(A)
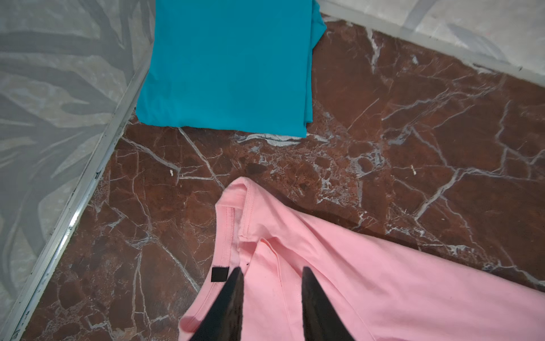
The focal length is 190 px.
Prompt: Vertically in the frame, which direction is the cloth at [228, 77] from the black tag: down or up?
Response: Up

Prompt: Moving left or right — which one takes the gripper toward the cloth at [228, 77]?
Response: Left

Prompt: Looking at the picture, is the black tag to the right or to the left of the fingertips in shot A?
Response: Left

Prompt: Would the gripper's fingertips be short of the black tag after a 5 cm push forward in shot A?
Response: Yes

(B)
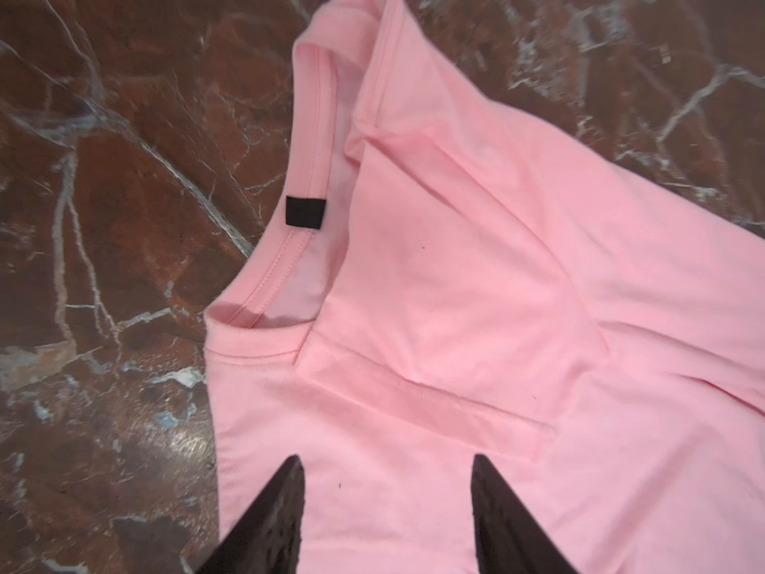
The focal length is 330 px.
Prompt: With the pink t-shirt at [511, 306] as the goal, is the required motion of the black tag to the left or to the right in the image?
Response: Right

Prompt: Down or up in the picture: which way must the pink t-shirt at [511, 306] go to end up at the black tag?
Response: Up

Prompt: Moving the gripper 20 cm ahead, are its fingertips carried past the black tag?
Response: Yes

